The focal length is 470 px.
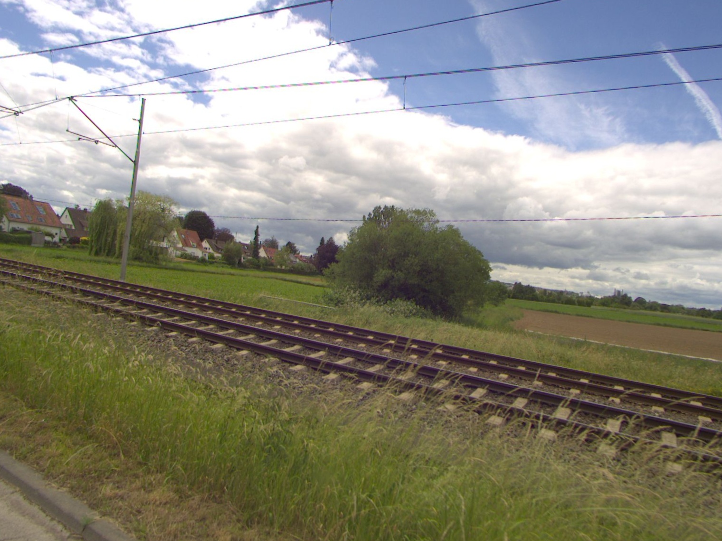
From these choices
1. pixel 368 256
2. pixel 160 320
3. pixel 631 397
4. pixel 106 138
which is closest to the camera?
pixel 631 397

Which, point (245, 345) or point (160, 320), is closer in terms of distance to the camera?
point (245, 345)

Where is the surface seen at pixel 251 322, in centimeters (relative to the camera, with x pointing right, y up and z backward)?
(-293, -136, -1251)

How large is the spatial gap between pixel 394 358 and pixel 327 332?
2.57 metres

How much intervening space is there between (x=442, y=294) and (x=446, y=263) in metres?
3.02

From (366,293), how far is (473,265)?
27.1 ft

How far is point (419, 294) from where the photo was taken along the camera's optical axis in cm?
3571

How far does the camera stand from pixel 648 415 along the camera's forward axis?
21.5 ft

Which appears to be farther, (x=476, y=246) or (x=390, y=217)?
(x=390, y=217)

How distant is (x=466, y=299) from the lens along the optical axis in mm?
35784

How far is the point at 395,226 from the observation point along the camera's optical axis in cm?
3717

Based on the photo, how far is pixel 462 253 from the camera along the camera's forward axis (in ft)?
114

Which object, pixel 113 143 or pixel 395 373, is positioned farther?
pixel 113 143

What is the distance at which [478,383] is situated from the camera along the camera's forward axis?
787 centimetres

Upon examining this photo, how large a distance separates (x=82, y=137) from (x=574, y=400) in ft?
70.7

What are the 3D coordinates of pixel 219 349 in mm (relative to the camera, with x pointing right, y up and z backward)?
(-2589, -1389, -8573)

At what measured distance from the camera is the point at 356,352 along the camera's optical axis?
915 cm

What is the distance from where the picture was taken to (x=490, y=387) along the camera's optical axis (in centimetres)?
772

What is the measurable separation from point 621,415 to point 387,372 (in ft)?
12.3

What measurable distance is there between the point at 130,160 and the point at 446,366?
19406 mm

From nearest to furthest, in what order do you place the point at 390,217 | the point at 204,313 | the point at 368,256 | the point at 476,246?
the point at 204,313, the point at 476,246, the point at 368,256, the point at 390,217

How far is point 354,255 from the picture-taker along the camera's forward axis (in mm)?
37452

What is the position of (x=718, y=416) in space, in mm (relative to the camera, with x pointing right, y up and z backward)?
(5821, -2297, -7537)
